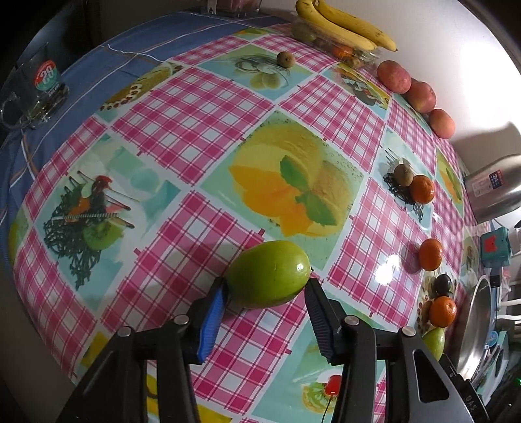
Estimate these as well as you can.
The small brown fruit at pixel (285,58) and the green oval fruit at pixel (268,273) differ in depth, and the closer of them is the green oval fruit.
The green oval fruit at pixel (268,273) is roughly 5 cm across.
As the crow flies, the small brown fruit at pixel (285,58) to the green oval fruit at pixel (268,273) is 27 cm.
